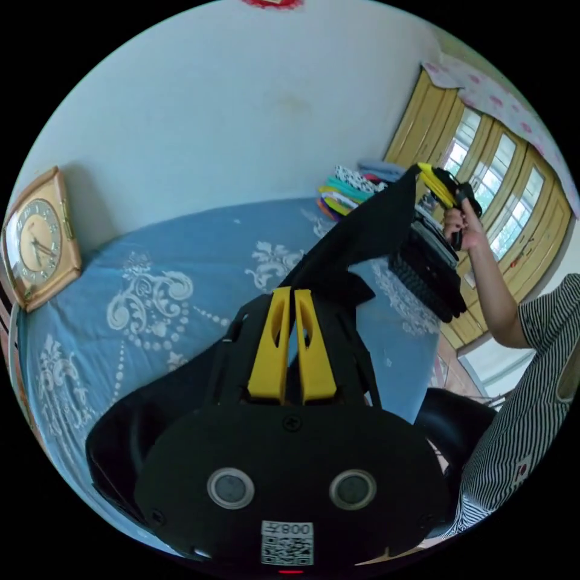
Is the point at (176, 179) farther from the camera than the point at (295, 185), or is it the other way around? point at (295, 185)
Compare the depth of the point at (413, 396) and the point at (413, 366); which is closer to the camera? point at (413, 396)
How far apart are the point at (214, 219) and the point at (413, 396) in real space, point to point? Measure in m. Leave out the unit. 1.118
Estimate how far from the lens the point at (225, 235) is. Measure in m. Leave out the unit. 0.686
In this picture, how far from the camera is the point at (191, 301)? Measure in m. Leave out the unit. 0.467
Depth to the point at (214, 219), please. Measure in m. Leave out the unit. 0.735
